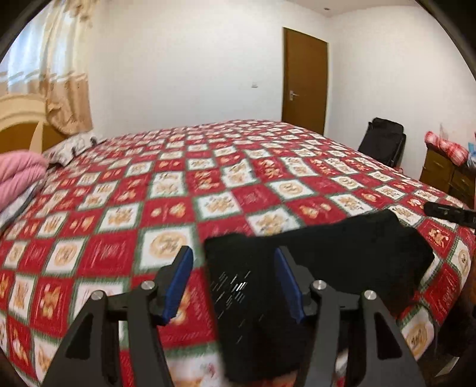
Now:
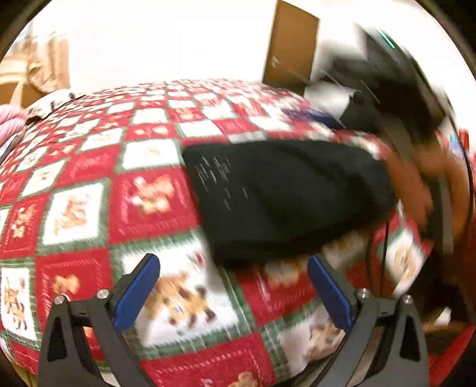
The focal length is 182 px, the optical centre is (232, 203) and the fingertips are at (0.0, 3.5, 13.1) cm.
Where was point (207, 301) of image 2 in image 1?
out of view
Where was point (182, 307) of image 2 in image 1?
out of view
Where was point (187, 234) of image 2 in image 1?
[202, 347]
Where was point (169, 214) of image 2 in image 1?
[186, 327]
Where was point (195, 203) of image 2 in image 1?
[211, 316]
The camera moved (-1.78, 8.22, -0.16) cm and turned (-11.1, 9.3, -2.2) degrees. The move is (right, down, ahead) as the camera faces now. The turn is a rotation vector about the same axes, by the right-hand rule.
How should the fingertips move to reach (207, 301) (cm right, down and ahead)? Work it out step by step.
In image 1: out of view, so can't triangulate
Depth by eye ≈ 11.8 cm
Right of the camera ≈ -1.9 cm
Down from the camera ≈ 7.1 cm
Offset = (right, down, depth) − fingertips = (-1.9, 7.1, 11.8) − (0.0, 3.5, 13.1) = (-1.9, 3.6, -1.3) cm
Would the fingertips close on that exact spot? no
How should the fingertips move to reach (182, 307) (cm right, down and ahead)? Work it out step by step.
In image 1: out of view, so can't triangulate
Depth by eye ≈ 11.2 cm
Right of the camera ≈ -3.6 cm
Down from the camera ≈ 7.5 cm
Offset = (right, down, depth) − fingertips = (-3.6, 7.5, 11.2) − (0.0, 3.5, 13.1) = (-3.6, 4.0, -1.9) cm
Would the fingertips close on that exact spot? no
